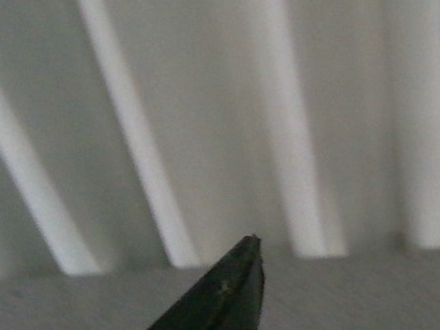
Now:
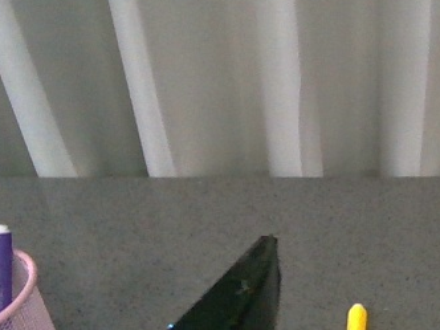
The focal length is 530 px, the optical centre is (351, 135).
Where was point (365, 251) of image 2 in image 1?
out of view
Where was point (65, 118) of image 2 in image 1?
[84, 219]
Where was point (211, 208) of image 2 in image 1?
hidden
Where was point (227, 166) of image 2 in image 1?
hidden
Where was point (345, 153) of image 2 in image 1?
[367, 226]
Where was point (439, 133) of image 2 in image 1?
out of view
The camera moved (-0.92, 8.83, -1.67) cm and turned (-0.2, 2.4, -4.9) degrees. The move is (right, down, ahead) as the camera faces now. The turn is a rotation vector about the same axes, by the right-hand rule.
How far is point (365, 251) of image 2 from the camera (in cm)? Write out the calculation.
Match in image 1: out of view, so can't triangulate
Depth ≈ 53.2 cm
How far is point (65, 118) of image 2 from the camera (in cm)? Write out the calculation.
Match in image 1: (84, 219)
Lens distortion: small
Corrected for the turn = (84, 219) rotated by (0.2, -2.4, 4.9) degrees = (49, 194)
Shift in y = 194 - 118 = 76 px
Pixels from centre = 194 - 135 = 59 px
Depth = (focal length * move down - pixels from centre * move ahead) / shift = (530 * 8.83 - 59 * (-1.67)) / 76 = (4679.9 - (-98.53)) / 76 = 4778.43 / 76 = 62.9 cm
